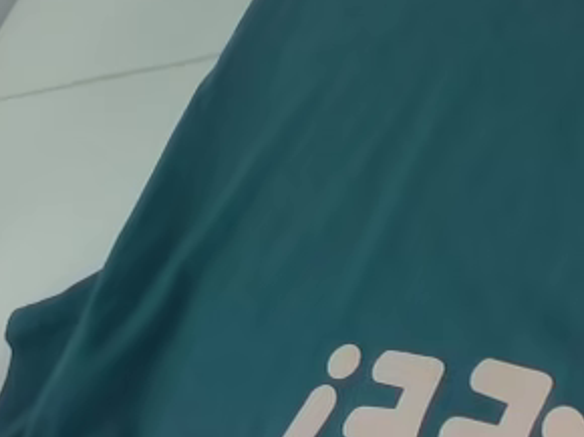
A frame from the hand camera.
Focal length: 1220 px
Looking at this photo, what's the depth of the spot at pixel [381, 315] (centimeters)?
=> 42.2 centimeters
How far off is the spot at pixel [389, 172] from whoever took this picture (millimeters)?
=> 464 millimeters
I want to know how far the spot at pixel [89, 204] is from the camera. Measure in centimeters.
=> 62.0 centimeters
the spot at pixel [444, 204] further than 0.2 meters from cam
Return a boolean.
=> true
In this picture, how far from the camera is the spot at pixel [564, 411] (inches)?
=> 13.8 inches
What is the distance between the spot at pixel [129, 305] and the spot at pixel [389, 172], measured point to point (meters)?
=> 0.134 meters
